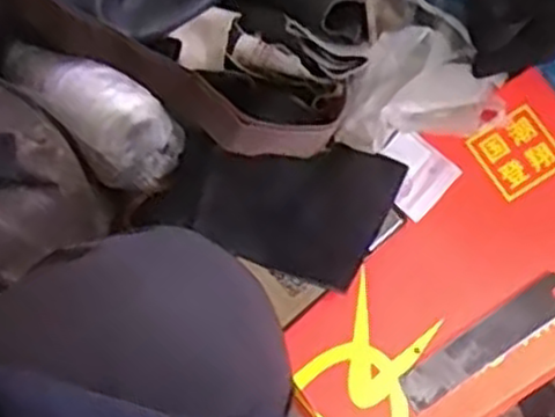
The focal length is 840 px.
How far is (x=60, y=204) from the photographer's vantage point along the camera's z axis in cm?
62.2

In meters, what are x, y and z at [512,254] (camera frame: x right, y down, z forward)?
(0.188, 0.038, 0.655)

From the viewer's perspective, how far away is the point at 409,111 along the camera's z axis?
650mm

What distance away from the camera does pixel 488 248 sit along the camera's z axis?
65.7cm

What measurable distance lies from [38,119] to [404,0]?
0.31 meters

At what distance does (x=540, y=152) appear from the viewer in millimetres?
676

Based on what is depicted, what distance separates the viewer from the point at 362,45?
0.68 m

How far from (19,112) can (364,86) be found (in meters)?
0.26

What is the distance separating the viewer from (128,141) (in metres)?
0.67

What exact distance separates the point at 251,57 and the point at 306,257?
0.18 m

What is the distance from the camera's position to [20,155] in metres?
0.59

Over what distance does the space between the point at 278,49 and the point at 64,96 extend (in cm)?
17.6

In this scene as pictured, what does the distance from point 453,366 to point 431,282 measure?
69 millimetres

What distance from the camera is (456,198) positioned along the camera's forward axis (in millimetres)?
670

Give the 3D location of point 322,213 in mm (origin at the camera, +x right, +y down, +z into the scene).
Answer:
(36, 6, 657)

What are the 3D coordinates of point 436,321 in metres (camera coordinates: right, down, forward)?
(0.125, 0.089, 0.641)

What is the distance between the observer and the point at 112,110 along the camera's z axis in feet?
2.22
